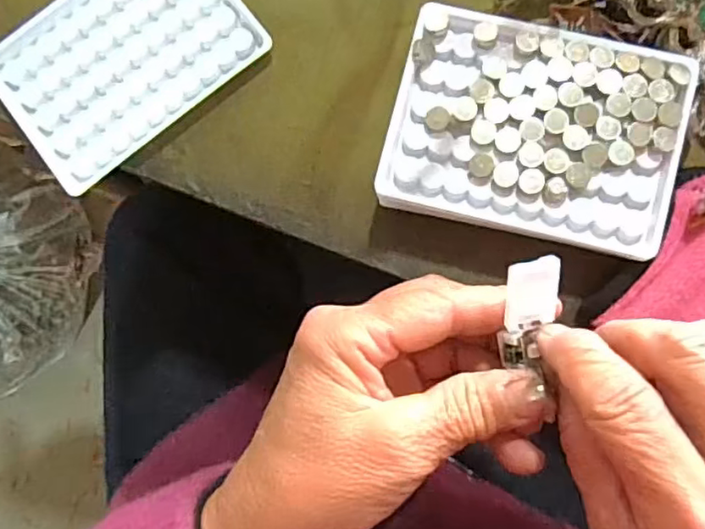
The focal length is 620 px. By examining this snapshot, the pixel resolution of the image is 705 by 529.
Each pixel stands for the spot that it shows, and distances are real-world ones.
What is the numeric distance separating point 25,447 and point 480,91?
1070 millimetres

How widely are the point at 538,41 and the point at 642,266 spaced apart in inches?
4.46

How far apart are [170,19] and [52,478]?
3.257 ft

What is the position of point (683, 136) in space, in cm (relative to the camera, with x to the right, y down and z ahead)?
(14.8, -5.7, 26.8)

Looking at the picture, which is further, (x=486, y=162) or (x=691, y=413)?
(x=486, y=162)

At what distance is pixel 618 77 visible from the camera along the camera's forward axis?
27.3 cm

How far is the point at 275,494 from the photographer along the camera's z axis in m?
0.21

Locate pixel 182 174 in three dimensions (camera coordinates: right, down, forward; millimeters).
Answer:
(-87, -47, 327)

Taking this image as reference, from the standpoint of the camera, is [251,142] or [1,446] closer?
[251,142]

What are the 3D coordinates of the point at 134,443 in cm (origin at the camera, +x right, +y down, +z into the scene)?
(-15.1, 12.5, 44.3)

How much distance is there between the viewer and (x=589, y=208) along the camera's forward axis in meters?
0.28

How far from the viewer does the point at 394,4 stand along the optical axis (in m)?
0.33

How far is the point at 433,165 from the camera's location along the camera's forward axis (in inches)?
11.30

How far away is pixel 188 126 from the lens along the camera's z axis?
1.082 ft

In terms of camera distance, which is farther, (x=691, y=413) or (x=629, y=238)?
(x=629, y=238)

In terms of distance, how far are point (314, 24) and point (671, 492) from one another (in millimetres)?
269

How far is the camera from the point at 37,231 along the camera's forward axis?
0.92m

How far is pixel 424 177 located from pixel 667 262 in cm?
11.9

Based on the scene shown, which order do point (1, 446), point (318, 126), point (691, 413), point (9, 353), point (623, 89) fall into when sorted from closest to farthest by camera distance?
point (691, 413) → point (623, 89) → point (318, 126) → point (9, 353) → point (1, 446)

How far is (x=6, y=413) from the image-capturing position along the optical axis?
3.469ft

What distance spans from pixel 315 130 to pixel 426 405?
0.530 ft

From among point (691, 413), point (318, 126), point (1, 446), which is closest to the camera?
point (691, 413)

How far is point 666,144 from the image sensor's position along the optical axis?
269mm
